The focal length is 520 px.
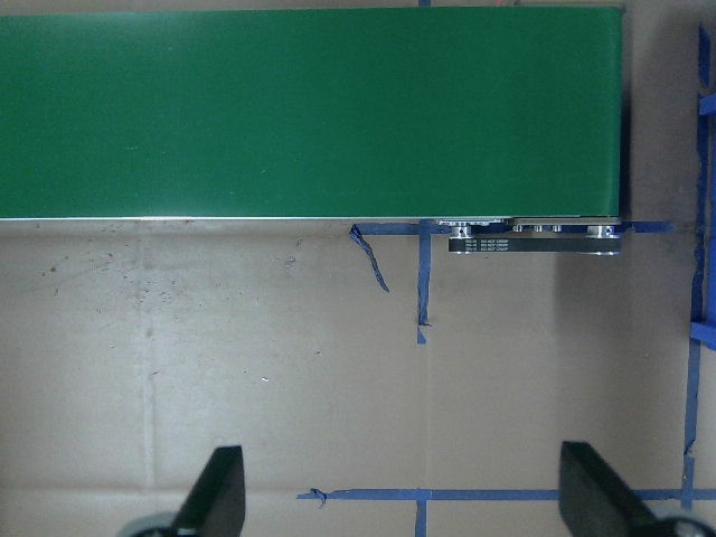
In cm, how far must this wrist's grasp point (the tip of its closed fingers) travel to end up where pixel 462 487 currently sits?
34.7

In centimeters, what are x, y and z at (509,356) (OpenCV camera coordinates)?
(13.1, 7.7, 45.9)

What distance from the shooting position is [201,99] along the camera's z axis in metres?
0.38

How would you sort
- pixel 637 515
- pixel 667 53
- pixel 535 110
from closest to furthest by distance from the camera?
pixel 637 515 < pixel 535 110 < pixel 667 53

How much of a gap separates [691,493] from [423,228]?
0.34 m

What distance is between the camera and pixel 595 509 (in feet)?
0.40

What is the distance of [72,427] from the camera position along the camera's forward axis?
470 millimetres

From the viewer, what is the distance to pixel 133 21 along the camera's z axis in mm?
378

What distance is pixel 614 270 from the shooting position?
0.45 meters

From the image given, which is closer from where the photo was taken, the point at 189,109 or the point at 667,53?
the point at 189,109

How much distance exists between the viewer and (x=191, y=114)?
1.253 feet

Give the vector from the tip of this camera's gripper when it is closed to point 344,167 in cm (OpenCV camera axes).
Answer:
(-2.4, -13.2, 22.2)

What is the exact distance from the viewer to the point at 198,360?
0.46 m

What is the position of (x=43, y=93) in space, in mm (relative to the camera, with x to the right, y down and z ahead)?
(-235, -130, 383)

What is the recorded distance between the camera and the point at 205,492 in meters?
0.12

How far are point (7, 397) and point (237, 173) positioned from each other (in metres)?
0.31

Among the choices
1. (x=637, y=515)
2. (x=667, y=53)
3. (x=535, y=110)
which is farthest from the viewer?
(x=667, y=53)

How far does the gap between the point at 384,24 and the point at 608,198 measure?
0.674ft

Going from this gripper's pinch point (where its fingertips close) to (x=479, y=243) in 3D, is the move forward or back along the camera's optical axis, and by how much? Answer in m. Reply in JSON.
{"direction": "forward", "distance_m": 0.241}

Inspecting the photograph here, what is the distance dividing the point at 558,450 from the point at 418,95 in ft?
1.08

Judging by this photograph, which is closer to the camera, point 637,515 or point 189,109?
point 637,515

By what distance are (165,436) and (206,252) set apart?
0.17 m

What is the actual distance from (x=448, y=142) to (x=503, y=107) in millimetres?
47

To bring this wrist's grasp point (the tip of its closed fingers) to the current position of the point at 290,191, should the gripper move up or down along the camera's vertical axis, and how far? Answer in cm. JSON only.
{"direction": "up", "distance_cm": 11.4}

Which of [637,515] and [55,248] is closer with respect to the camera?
[637,515]

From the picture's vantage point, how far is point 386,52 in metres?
0.38

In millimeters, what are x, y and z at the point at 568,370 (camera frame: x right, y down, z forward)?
(184, 90, 458)
